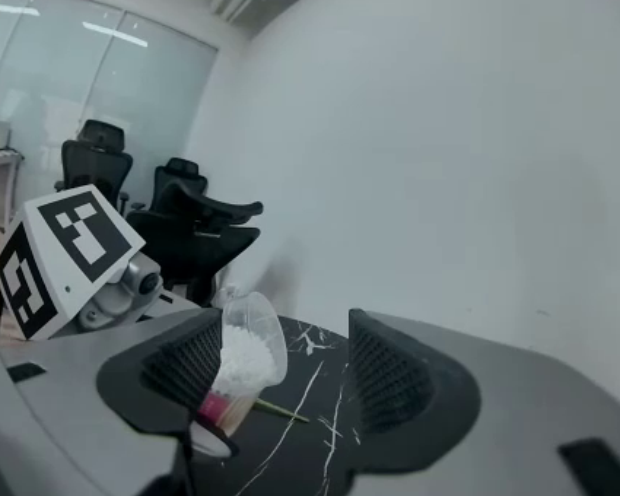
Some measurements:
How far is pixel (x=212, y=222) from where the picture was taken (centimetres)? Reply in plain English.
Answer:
Pixel (x=212, y=222) sits about 69.1 cm away.
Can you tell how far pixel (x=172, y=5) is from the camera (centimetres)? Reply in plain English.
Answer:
Roughly 119.3 cm.
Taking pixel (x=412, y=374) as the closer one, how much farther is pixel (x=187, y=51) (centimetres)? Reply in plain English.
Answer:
About 150.5 cm further away.
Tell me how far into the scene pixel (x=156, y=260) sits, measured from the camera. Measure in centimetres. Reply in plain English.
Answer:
78.4 cm or so.
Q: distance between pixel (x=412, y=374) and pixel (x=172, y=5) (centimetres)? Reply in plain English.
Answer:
About 320.7 cm, straight-line.
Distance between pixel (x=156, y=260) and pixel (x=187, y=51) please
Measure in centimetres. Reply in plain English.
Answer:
About 241.4 cm apart.
